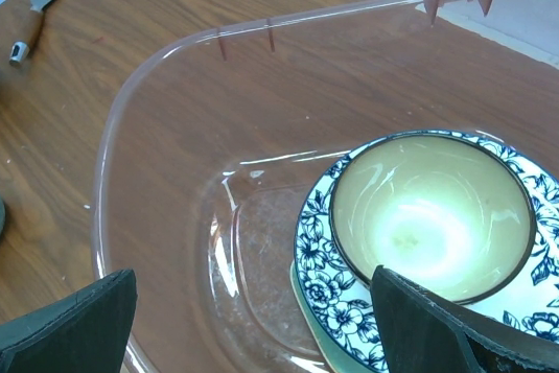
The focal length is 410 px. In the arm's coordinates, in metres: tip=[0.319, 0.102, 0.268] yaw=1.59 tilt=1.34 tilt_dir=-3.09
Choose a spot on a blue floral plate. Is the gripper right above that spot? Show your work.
Blue floral plate: at (538, 304)
Spot straight below the gripper: (300, 369)
Offset right in the picture ≈ 0.177 m
Offset up in the picture ≈ 0.030 m
Picture right, in the arm's axes = (cos(yaw), sin(yaw)) = (cos(1.59), sin(1.59)) = (-0.019, 1.000)
Picture up, in the arm's axes = (-sin(yaw), cos(yaw)) = (-1.000, -0.019)
Move = offset right * picture right + offset up * picture up = 0.177 * (-0.019, 1.000) + 0.030 * (-1.000, -0.019) = (-0.033, 0.176) m
Target = tip + move = (0.319, 0.102) + (-0.033, 0.176) = (0.286, 0.278) m
Length of the move = sqrt((-0.033)^2 + 0.176^2) = 0.179 m
Lined up (within 0.02 m)? 0.179 >= 0.02, so no
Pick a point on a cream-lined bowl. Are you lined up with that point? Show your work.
Cream-lined bowl: at (427, 206)
Spot straight below the gripper: (300, 369)
Offset right in the picture ≈ 0.110 m
Offset up in the picture ≈ 0.106 m
Picture right, in the arm's axes = (cos(yaw), sin(yaw)) = (cos(1.59), sin(1.59)) = (-0.019, 1.000)
Picture up, in the arm's axes = (-sin(yaw), cos(yaw)) = (-1.000, -0.019)
Move = offset right * picture right + offset up * picture up = 0.110 * (-0.019, 1.000) + 0.106 * (-1.000, -0.019) = (-0.108, 0.108) m
Target = tip + move = (0.319, 0.102) + (-0.108, 0.108) = (0.211, 0.210) m
Length of the move = sqrt((-0.108)^2 + 0.108^2) = 0.153 m
Lined up (within 0.02 m)? 0.153 >= 0.02, so no
